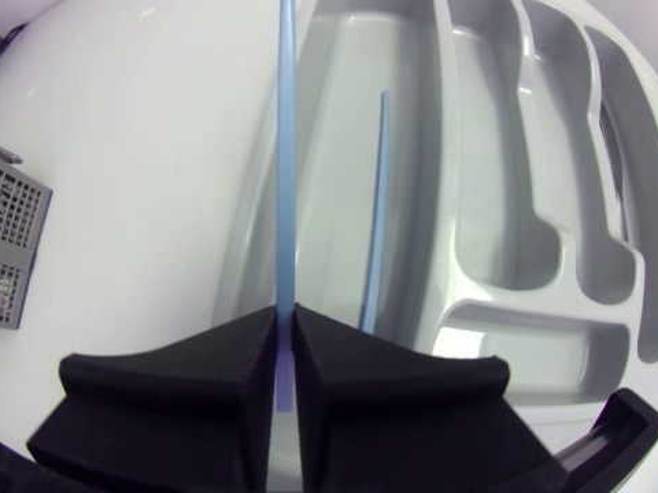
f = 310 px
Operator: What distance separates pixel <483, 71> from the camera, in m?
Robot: 0.191 metres, roughly.
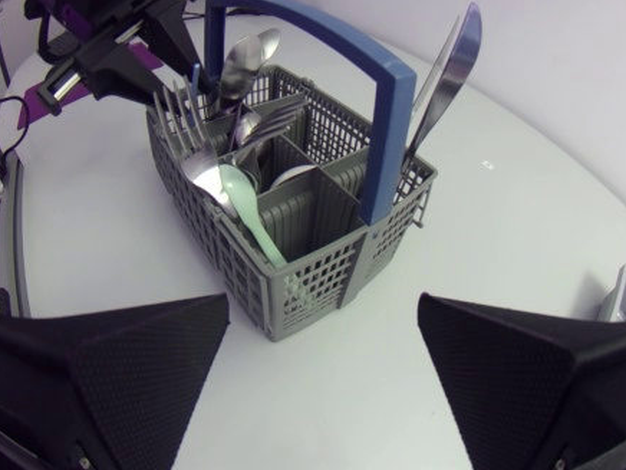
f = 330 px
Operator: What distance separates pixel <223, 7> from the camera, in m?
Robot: 0.218 metres, roughly.
